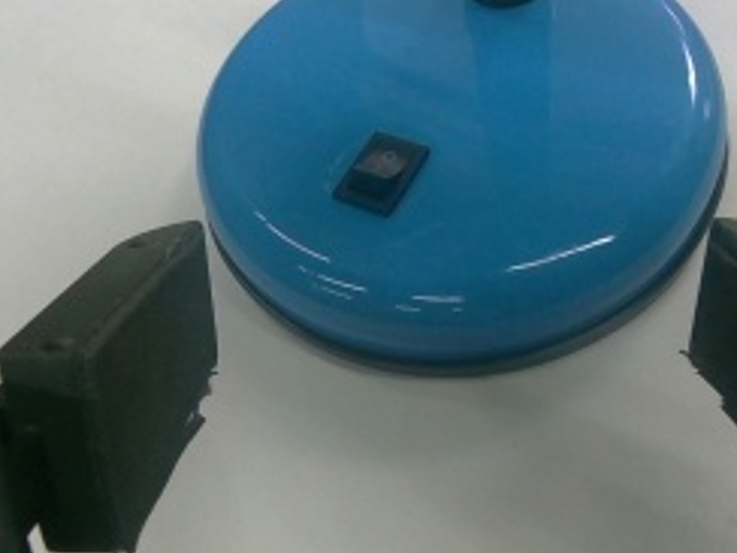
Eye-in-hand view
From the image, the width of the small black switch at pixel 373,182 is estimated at 1.4 cm.
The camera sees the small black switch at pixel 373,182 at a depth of 15.3 cm.
